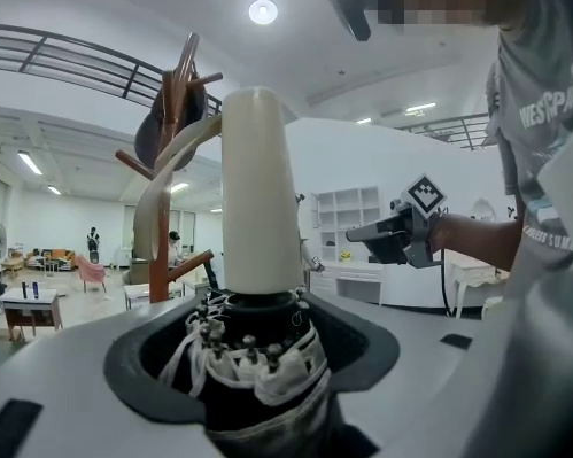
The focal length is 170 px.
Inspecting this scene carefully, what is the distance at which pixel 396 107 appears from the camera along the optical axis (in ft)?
17.153

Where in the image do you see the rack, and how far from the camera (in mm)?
(163,243), 240 mm

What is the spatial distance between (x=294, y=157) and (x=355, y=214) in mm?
1637

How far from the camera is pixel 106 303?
6.795ft

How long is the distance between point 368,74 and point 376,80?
1.476ft

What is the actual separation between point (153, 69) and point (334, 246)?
3941 millimetres

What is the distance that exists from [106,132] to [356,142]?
3613 millimetres

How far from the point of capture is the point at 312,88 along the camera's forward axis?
4.361 meters

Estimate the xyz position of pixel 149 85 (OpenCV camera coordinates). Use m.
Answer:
(-1.849, -2.024, 1.459)

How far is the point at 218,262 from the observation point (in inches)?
72.21

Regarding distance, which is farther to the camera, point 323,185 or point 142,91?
point 323,185

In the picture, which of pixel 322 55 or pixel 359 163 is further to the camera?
pixel 322 55

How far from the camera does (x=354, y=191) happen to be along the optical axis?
2.656 m

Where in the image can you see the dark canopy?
(265, 377)

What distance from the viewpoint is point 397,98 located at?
186.96 inches

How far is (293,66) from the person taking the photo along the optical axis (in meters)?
3.336

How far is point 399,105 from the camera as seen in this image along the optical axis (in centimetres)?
509.9

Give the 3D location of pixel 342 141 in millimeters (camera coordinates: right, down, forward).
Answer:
(1041, -1511, 2836)
